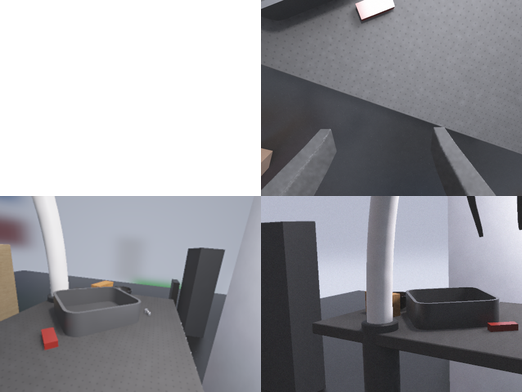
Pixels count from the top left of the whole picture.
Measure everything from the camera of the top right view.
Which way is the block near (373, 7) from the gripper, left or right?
Left, as far as I can tell.
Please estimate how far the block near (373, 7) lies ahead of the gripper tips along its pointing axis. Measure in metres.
Still 0.225 metres.
